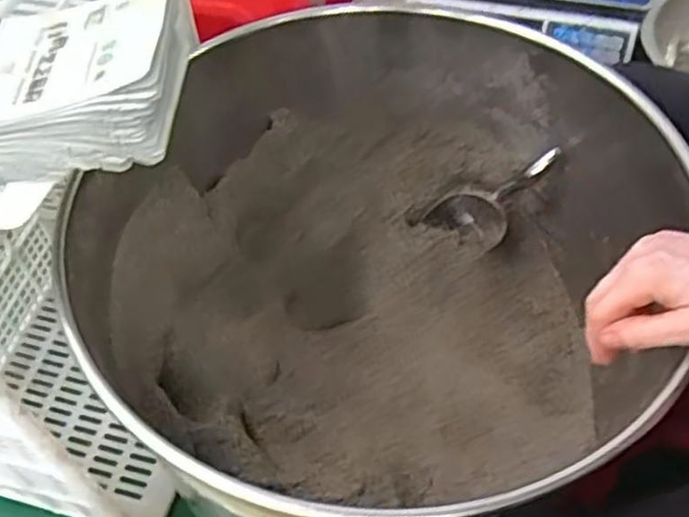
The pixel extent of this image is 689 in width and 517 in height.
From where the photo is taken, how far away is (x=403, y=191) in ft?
2.845

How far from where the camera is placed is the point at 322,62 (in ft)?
2.523

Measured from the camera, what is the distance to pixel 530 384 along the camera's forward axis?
2.731ft

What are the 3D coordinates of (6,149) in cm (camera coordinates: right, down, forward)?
(-24.0, -7.7, 49.2)

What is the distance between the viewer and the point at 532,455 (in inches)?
28.98

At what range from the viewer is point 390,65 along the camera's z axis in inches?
30.96

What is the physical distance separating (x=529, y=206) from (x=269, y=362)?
0.349 metres

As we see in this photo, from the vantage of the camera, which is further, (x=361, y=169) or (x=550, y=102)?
(x=361, y=169)

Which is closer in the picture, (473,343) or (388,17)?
(388,17)

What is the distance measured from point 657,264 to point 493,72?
0.335 metres

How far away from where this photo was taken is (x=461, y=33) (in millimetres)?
744

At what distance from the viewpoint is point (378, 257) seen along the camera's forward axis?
849 mm

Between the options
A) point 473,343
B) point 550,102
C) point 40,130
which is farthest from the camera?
point 473,343

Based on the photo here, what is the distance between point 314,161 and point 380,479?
0.376m

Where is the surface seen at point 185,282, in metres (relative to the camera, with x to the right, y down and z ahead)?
(-0.166, 0.025, 0.726)

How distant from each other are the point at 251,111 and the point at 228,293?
0.199m

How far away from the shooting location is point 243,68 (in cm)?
73.9

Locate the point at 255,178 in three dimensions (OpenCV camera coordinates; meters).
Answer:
(-0.106, -0.093, 0.833)

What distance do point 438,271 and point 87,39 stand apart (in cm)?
47.1

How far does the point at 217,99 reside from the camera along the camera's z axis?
2.452 ft

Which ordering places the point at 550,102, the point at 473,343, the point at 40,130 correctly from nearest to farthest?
1. the point at 40,130
2. the point at 550,102
3. the point at 473,343

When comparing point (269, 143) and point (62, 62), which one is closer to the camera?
point (62, 62)

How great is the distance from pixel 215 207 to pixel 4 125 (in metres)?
0.357
